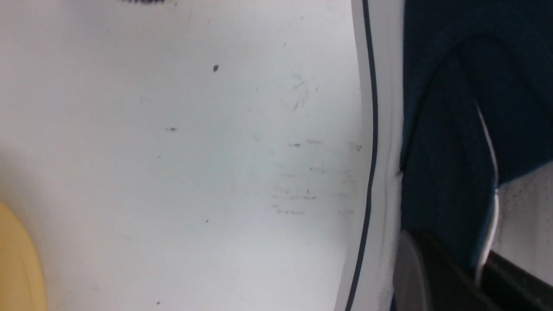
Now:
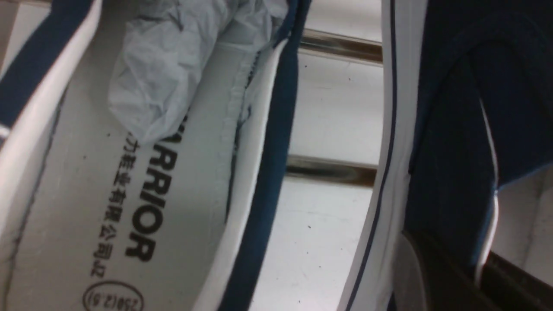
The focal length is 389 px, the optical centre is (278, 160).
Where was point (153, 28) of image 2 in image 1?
out of view
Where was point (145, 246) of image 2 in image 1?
out of view
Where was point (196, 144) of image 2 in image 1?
out of view
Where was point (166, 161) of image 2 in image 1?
out of view
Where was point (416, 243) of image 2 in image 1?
on the gripper
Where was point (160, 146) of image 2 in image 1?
out of view
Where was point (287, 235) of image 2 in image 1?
[273, 0]
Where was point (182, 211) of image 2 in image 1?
out of view
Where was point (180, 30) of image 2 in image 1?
out of view
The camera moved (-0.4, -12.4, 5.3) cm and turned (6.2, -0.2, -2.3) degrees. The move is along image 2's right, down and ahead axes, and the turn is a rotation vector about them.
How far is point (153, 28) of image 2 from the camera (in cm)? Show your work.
Same point in image 1: out of view, so can't triangulate
Depth ~ 12.6 cm
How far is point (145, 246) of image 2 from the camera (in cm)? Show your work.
Same point in image 1: out of view, so can't triangulate
Depth ~ 12.2 cm
